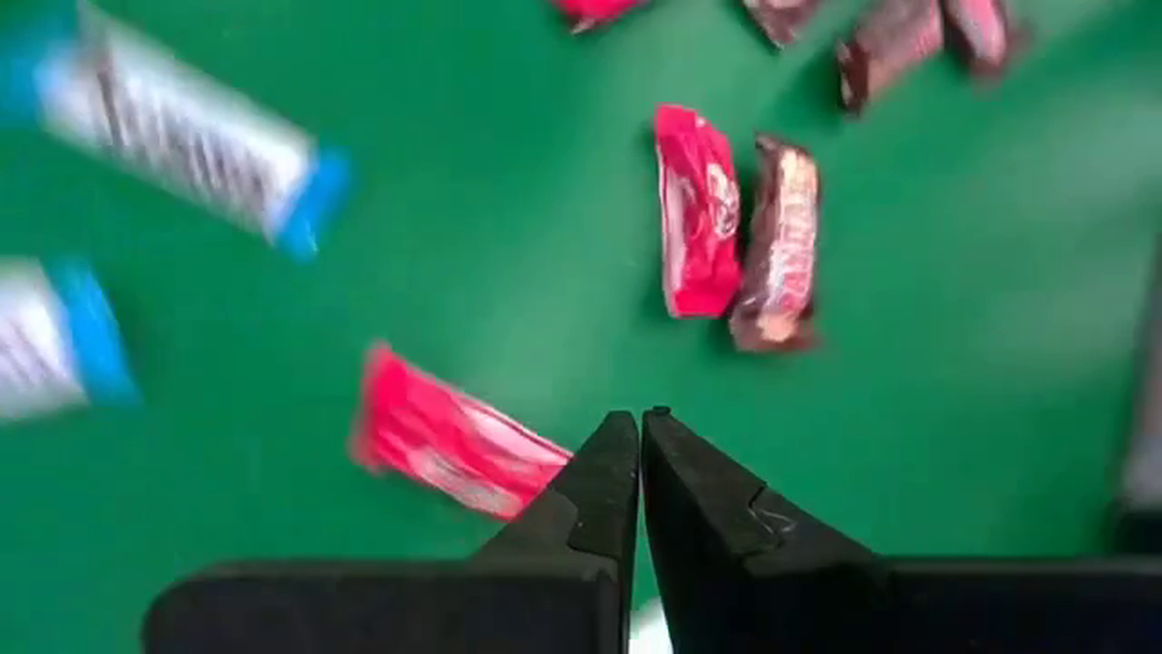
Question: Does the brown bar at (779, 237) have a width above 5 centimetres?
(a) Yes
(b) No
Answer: (b)

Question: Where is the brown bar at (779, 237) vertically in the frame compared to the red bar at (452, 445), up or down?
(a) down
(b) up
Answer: (b)

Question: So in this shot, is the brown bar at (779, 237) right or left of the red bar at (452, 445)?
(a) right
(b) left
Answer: (a)

